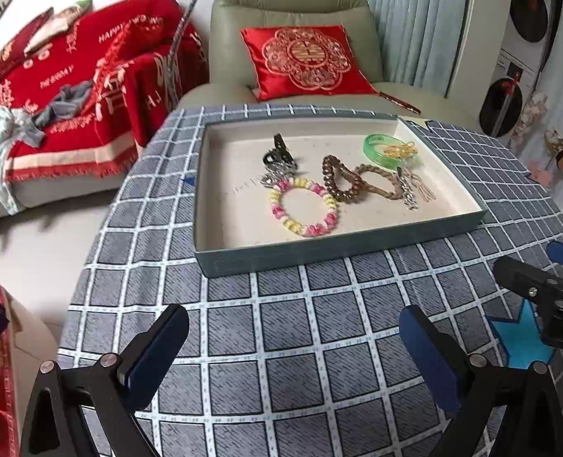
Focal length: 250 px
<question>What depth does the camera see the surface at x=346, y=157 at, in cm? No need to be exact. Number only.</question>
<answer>31</answer>
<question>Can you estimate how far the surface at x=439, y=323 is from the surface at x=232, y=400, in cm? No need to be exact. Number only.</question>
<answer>17</answer>
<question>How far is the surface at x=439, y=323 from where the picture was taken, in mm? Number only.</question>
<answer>165</answer>
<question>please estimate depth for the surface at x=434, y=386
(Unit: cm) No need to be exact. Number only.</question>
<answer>6</answer>
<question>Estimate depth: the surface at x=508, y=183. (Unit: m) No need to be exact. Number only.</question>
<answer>0.31</answer>
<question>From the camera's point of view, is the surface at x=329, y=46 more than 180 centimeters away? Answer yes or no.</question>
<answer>No</answer>
